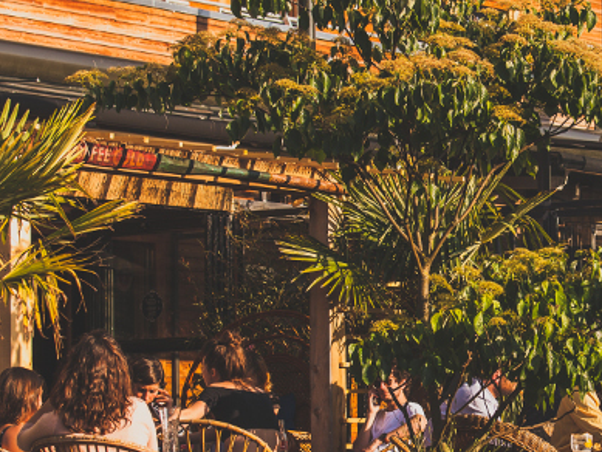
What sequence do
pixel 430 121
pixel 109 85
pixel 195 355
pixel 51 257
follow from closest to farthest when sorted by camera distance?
pixel 51 257 → pixel 430 121 → pixel 109 85 → pixel 195 355

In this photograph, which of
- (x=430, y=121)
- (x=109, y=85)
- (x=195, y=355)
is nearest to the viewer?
(x=430, y=121)

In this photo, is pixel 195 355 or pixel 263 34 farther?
pixel 195 355

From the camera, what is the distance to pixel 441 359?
50.0ft

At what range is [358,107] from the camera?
15.6 m

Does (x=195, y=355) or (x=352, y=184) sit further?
(x=195, y=355)

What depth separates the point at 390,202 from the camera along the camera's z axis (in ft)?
53.9

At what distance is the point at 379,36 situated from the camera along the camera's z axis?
663 inches

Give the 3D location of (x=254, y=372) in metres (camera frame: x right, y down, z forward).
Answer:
(-0.31, 0.99, 19.14)

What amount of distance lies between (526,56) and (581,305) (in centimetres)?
161

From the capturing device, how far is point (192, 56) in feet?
58.1

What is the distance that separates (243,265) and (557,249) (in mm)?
11682

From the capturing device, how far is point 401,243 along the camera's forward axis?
1668cm

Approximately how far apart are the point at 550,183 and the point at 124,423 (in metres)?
11.5

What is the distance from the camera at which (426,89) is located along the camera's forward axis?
15.1 m

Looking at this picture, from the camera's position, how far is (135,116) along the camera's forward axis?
72.1ft

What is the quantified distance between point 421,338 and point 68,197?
233 centimetres

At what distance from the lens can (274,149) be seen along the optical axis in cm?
1666

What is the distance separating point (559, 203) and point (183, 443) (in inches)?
315

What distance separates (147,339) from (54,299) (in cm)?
1737

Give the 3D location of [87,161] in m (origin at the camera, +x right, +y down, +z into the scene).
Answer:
(-1.39, -0.42, 18.59)

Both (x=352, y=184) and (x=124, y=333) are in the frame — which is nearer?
(x=352, y=184)

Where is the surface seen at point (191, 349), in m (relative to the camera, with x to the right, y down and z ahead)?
(-1.10, 1.23, 28.41)
